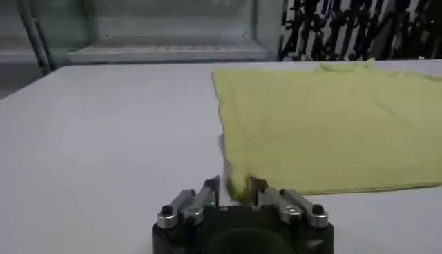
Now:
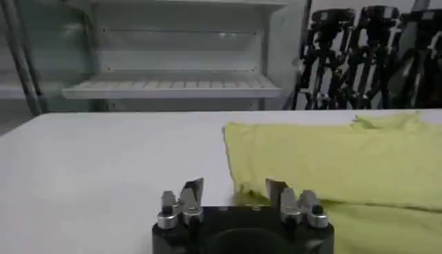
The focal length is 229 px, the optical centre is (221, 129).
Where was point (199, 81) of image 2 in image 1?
[195, 45]
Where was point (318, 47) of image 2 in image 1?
[304, 12]
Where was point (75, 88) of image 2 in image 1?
[80, 52]
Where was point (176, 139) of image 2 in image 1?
[177, 80]
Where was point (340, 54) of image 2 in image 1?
[322, 17]
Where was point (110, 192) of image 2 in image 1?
[134, 108]
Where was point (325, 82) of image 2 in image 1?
[309, 45]
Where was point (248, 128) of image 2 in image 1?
[233, 73]
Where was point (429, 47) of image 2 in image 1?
[407, 9]
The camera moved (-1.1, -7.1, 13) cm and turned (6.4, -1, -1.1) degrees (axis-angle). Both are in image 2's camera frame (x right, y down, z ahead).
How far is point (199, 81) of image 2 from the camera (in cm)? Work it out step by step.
In image 1: (195, 45)
Lens distortion: small
With the camera's turn undone = (195, 45) rotated by (-6.4, 1, 1.1) degrees = (201, 73)
Parallax in y = 73 - 81 = -8 px, too small to triangulate
Estimated depth ≈ 108.4 cm
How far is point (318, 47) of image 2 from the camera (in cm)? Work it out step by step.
In image 1: (304, 12)
Lens distortion: small
With the camera's turn undone = (304, 12) rotated by (-6.4, 1, 1.1) degrees = (306, 44)
Parallax in x = 306 - 318 = -12 px
Pixels from centre = 306 - 221 = 85 px
Depth = (focal length · move right - pixels from centre · move ahead) / parallax = (229 · (-1.1) - 85 · 13) / (-12) = (-251.9 - 1105) / (-12) = -1356.9 / (-12) = 113.1 cm
